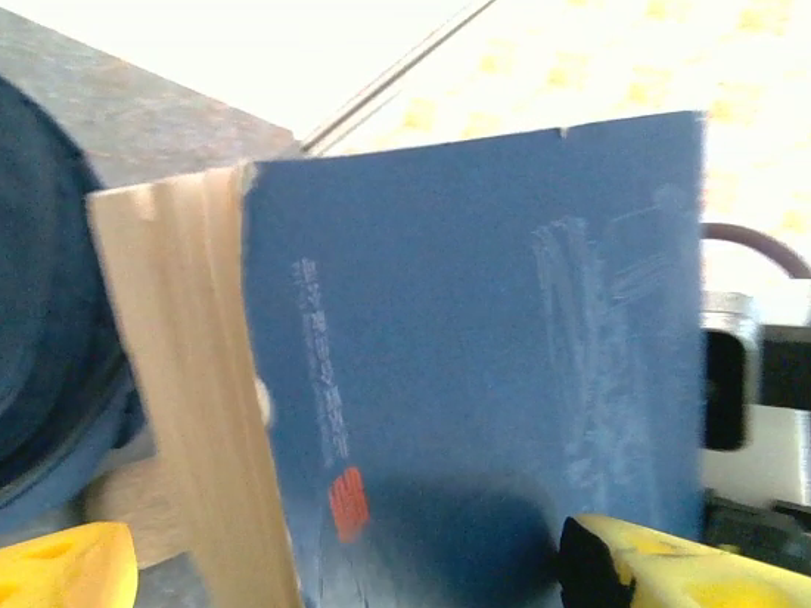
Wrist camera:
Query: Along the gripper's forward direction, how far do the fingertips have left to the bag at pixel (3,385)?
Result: 0.168 m
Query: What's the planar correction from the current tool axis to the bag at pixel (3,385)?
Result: left: 0.166 m, down: 0.073 m
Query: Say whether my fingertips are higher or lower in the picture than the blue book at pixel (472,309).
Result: lower
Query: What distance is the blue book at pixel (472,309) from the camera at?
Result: 0.080 m
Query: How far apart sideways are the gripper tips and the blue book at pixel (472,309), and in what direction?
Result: right: 0.017 m
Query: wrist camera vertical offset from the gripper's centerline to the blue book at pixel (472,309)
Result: up: 0.040 m
